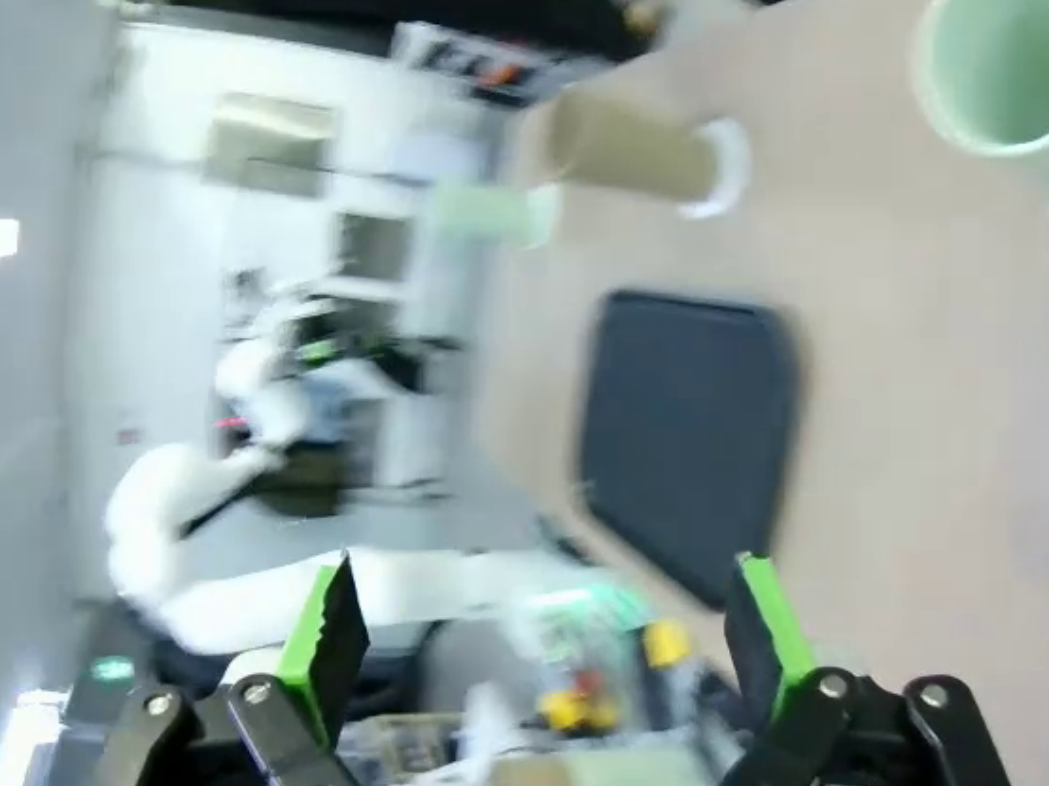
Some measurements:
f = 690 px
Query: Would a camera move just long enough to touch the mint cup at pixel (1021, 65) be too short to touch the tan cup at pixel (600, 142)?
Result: yes
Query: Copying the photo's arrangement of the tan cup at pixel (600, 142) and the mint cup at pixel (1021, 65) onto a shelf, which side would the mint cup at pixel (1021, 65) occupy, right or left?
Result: right
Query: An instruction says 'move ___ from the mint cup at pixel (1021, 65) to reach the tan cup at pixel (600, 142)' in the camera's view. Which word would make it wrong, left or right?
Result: right
